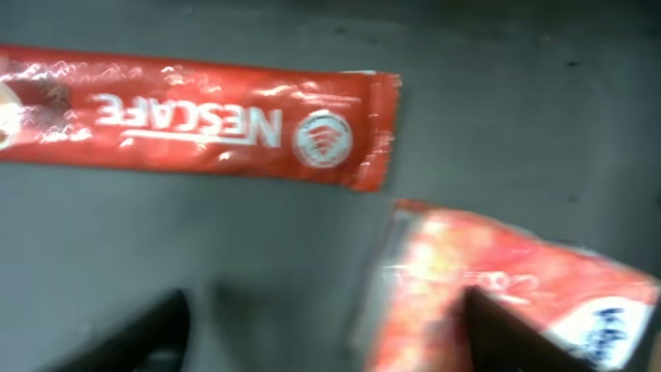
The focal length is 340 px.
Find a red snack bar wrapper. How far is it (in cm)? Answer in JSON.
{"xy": [101, 110], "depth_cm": 9.0}
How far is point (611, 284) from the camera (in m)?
0.10
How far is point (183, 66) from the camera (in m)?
0.09
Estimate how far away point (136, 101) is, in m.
0.09
